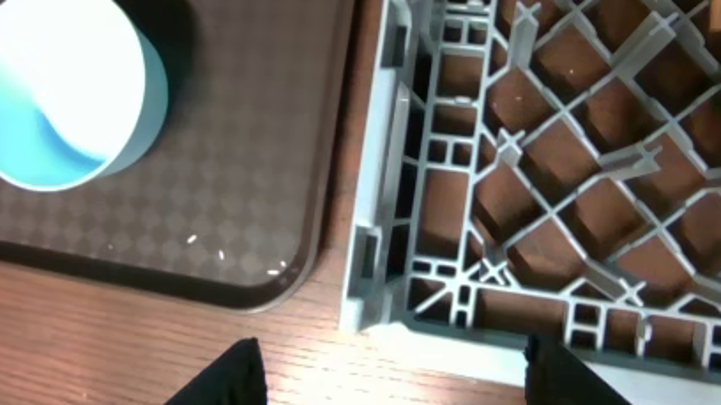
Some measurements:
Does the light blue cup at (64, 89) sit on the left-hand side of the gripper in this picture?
Yes

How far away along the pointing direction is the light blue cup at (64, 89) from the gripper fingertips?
28.2 cm

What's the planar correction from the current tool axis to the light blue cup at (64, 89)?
Left by 20.7 cm / down by 3.1 cm

